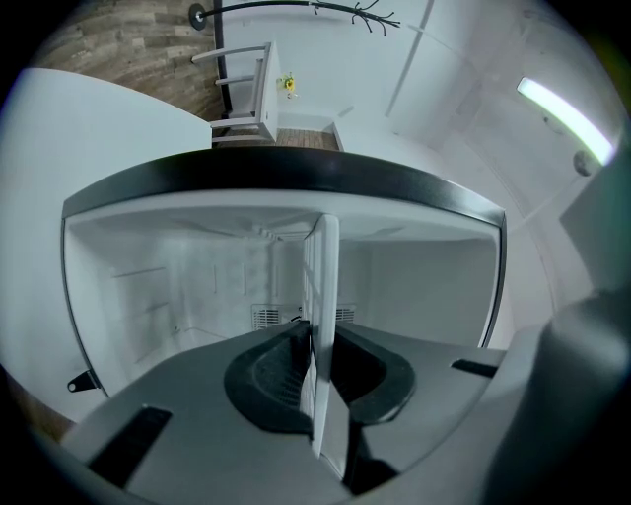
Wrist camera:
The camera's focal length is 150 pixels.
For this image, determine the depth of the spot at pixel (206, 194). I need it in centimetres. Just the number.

6.5

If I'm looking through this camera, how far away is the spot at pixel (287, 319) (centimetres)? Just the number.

26.8

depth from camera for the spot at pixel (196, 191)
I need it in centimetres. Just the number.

6.5

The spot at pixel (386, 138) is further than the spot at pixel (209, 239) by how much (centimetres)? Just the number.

129.2

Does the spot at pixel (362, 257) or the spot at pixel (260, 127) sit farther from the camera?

spot at pixel (260, 127)

